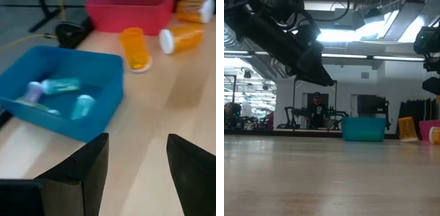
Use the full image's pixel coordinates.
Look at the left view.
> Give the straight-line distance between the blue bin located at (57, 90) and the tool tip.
10.6 inches
